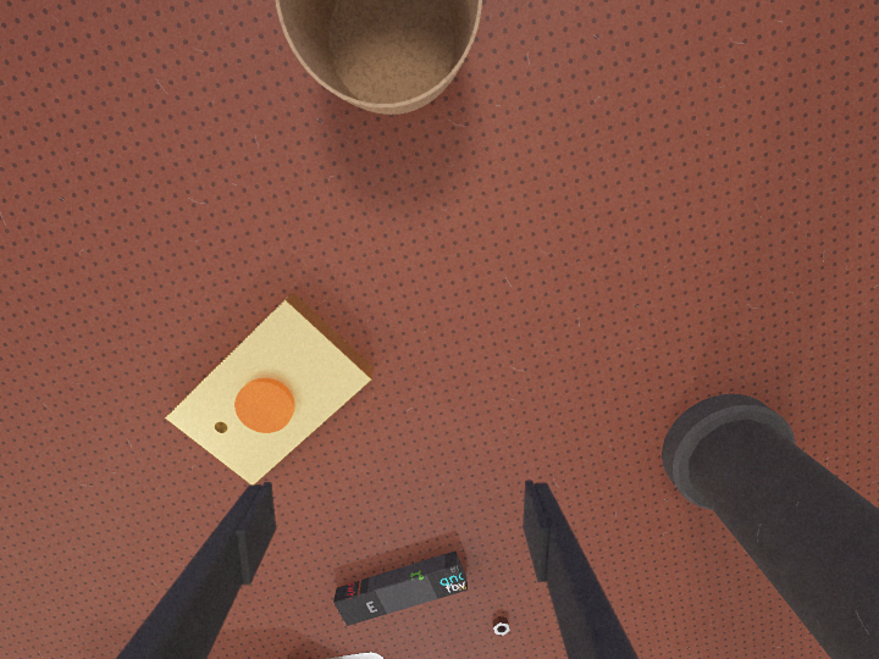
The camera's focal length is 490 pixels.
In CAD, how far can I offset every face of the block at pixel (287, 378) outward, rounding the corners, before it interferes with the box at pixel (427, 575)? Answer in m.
0.125
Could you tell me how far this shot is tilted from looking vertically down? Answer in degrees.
19
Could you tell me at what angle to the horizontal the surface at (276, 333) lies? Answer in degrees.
0
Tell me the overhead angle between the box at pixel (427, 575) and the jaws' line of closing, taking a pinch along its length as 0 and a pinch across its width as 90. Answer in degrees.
20
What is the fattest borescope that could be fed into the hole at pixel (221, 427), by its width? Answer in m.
0.009
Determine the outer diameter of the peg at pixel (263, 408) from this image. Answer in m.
0.038
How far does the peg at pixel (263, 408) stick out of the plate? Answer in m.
0.006
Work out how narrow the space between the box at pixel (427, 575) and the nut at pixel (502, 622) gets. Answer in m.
0.055
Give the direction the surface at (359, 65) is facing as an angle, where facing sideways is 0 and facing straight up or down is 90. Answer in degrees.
90
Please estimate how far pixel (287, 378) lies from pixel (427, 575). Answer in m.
0.196
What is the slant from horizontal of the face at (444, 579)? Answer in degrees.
0
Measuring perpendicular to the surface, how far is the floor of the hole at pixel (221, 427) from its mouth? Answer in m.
0.010
